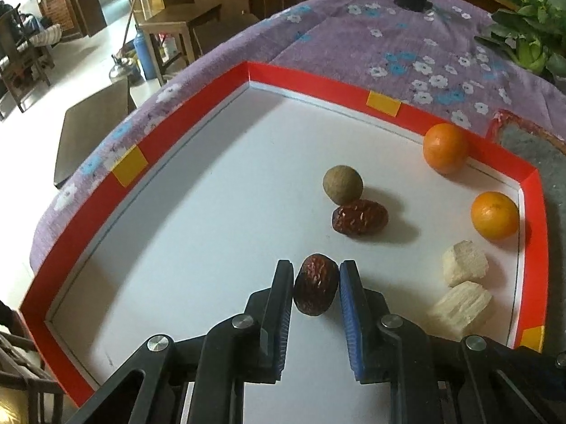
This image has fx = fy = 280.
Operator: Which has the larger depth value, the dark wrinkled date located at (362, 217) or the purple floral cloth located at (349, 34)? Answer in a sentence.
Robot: Given the dark wrinkled date located at (362, 217) and the purple floral cloth located at (349, 34), the farther one from the lens is the purple floral cloth.
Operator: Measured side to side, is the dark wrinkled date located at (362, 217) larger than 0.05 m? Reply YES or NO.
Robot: NO
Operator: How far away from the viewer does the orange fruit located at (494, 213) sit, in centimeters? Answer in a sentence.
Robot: Along the camera's viewing axis, the orange fruit located at (494, 213) is 13.8 cm out.
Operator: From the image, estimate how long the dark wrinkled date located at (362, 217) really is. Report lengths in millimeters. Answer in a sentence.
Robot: The length of the dark wrinkled date located at (362, 217) is about 31 mm.
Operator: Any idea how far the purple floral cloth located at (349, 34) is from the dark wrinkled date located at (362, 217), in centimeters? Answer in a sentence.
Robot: The distance of the purple floral cloth located at (349, 34) from the dark wrinkled date located at (362, 217) is about 27.7 cm.
